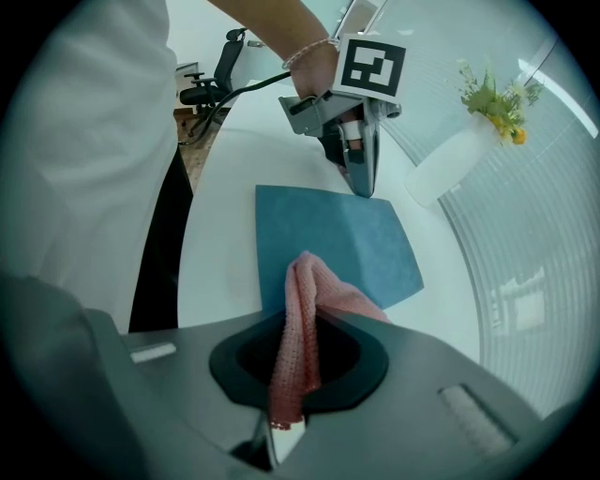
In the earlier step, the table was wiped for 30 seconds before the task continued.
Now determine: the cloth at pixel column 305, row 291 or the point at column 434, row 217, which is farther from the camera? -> The point at column 434, row 217
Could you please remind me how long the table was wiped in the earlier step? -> The table was wiped for 30 seconds.
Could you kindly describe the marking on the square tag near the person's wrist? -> The tag has a black-and-white blocky square marker pattern on it.
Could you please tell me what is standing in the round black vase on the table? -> The vase is actually white and tall rather than round and black, and it holds flowers with green foliage.
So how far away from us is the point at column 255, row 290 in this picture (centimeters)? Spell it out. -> Eleven centimetres
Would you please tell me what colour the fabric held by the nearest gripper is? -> The fabric held by the nearest gripper is pink.
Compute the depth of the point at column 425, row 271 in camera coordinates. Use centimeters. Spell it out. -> Nineteen centimetres
